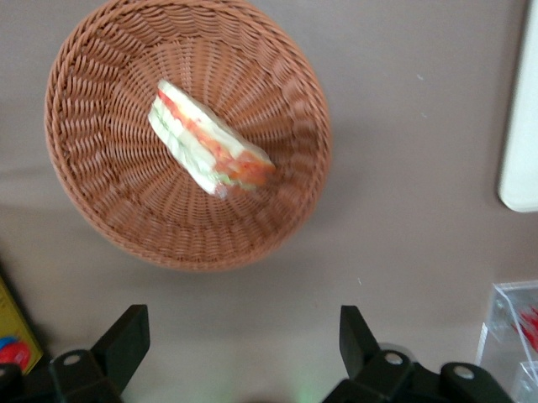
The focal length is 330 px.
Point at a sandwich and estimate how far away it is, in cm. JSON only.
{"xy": [207, 143], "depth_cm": 29.4}
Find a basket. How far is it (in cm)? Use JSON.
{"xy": [108, 192], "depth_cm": 38.6}
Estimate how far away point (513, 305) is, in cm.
44.6
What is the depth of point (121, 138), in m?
0.378
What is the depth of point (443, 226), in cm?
42.8
